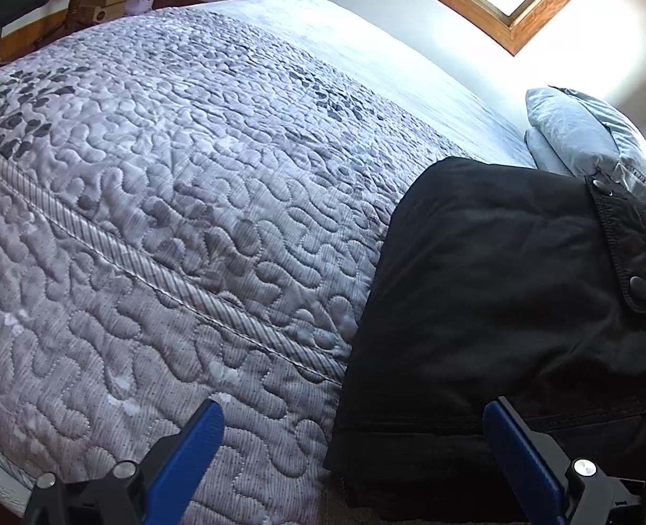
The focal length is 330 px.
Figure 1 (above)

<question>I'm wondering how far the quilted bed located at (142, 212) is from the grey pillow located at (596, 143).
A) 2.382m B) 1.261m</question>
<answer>B</answer>
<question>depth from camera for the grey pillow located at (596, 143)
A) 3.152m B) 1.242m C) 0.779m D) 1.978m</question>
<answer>C</answer>
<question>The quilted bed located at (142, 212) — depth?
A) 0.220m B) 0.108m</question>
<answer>A</answer>
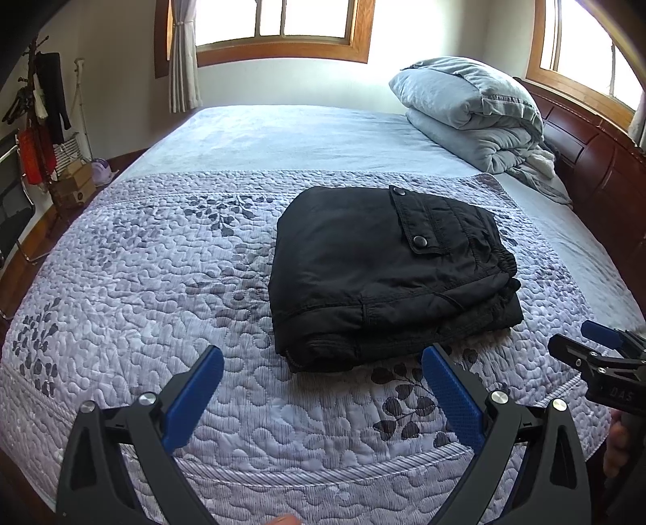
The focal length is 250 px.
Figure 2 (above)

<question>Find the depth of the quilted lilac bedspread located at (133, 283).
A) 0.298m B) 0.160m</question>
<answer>A</answer>
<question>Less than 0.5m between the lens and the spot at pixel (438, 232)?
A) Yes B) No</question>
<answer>A</answer>
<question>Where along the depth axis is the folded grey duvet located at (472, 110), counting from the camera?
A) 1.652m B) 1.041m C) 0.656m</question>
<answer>C</answer>
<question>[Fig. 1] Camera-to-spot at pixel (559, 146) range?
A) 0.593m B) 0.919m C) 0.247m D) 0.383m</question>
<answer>B</answer>
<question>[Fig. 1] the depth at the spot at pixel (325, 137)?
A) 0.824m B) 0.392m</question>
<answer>B</answer>
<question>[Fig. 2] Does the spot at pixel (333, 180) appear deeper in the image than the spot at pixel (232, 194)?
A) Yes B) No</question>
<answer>A</answer>
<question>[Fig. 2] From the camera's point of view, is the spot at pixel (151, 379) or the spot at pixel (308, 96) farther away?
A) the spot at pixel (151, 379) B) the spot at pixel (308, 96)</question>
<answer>B</answer>
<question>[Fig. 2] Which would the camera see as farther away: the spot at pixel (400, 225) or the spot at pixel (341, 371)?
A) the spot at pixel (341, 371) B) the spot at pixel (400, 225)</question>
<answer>B</answer>
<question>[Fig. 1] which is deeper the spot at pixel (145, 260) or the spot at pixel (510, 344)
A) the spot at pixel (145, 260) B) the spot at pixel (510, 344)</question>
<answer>A</answer>
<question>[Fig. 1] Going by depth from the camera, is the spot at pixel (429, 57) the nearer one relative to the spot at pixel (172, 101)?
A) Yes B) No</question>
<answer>B</answer>
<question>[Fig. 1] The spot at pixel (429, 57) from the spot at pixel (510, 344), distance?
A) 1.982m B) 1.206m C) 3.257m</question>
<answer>A</answer>
